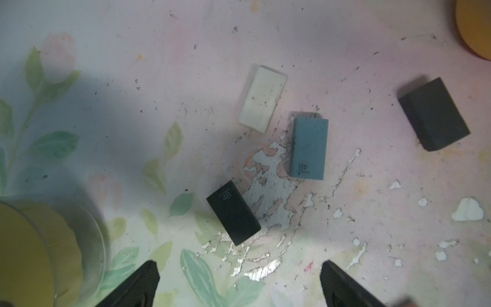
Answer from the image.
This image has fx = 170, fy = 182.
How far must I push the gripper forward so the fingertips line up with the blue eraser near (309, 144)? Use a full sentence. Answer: In the gripper's forward direction, the gap from the tips to the blue eraser near (309, 144) measures 6 cm.
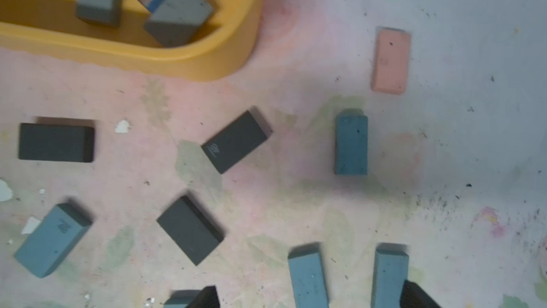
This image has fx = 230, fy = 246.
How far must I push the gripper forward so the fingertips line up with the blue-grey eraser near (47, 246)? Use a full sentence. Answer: In the gripper's forward direction, the gap from the tips to the blue-grey eraser near (47, 246) measures 6 cm.
